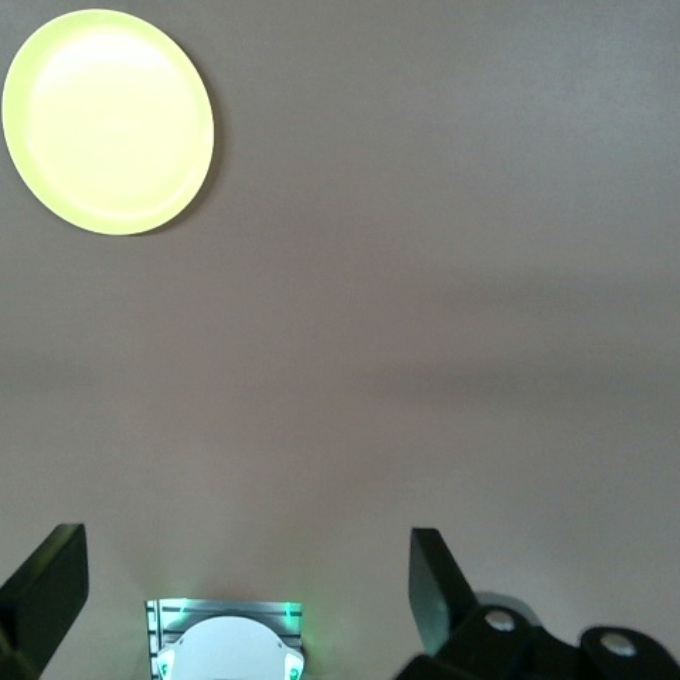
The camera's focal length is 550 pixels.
What's the planar correction from the current tool axis to the yellow plate at [108, 121]? -> Move 5.9 inches left and 8.6 inches up to align with the yellow plate at [108, 121].
How far forward of the tool tip is the yellow plate at [108, 121], along the tool axis? -> About 14.0 inches, forward only.
